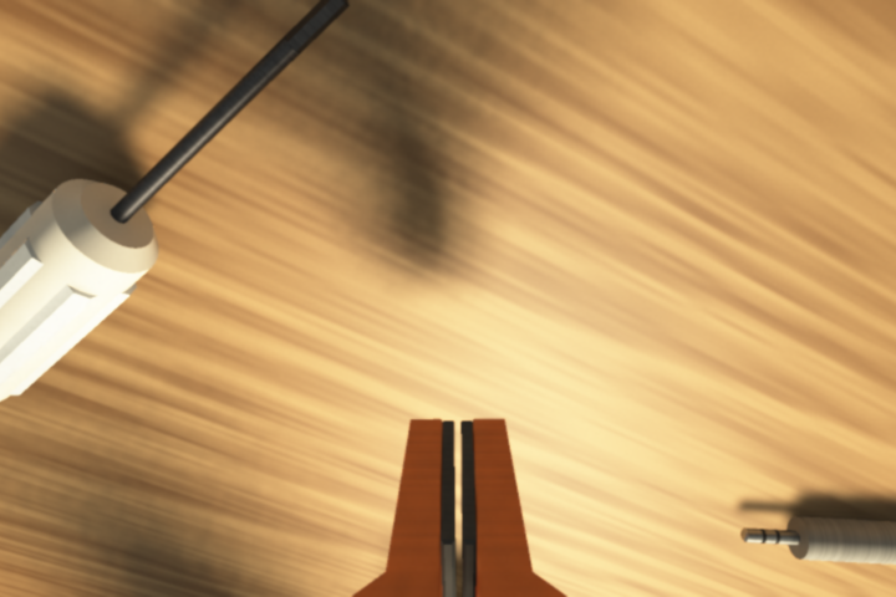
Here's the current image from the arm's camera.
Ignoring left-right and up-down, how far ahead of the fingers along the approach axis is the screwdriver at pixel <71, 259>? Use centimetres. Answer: 0.8 centimetres
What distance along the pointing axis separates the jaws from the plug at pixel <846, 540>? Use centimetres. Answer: 2.4 centimetres
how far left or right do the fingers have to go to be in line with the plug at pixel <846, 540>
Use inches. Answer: 3.8 inches to the right
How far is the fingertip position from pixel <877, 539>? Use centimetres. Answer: 11.9 centimetres
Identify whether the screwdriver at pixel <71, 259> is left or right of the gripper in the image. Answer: Left
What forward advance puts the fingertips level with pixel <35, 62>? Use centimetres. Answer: 2.7 centimetres
